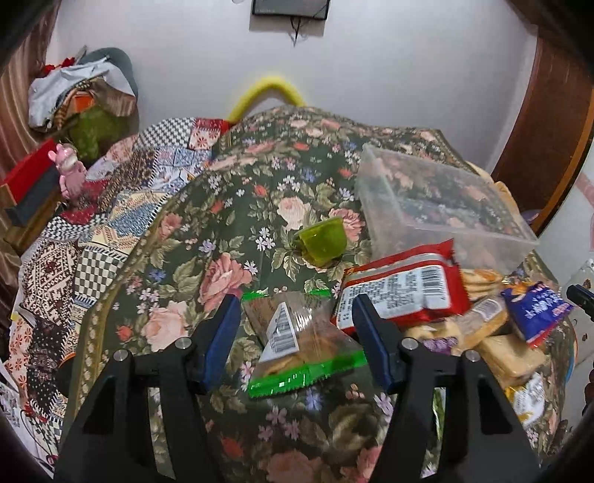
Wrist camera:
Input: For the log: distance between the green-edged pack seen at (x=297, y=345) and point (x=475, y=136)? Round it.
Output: 221 cm
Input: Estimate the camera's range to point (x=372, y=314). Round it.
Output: 9 cm
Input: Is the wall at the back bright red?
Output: No, it's pale grey.
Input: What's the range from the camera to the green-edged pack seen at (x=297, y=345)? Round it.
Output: 13 cm
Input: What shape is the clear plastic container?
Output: Rectangular
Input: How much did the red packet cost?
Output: The photo can't tell me what the red packet cost.
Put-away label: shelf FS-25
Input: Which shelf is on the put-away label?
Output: The label says shelf FS-25.
